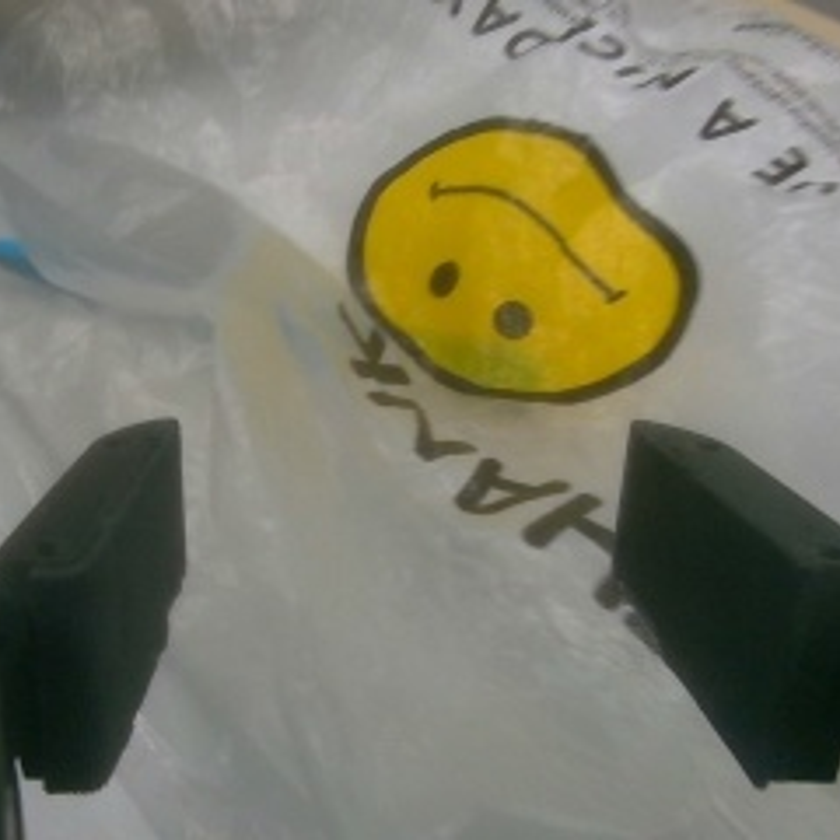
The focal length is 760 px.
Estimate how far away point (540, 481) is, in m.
0.209
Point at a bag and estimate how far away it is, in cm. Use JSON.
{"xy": [435, 579], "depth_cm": 19.5}
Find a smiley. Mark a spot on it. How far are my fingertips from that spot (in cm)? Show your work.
Where the fingertips would meet: pixel (394, 464), depth ≈ 11.2 cm
Smiley: pixel (516, 260), depth ≈ 22.9 cm
Forward = object depth − fingertip depth = 22.9 − 11.2 = 11.7 cm
Right of the fingertips ≈ 4.6 cm
Down from the fingertips ≈ -5.4 cm
Total distance = √(forward² + right² + down²) = √(11.7² + 4.6² + (-5.4)²) = 13.7 cm
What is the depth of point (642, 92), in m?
0.241
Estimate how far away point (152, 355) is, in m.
0.234
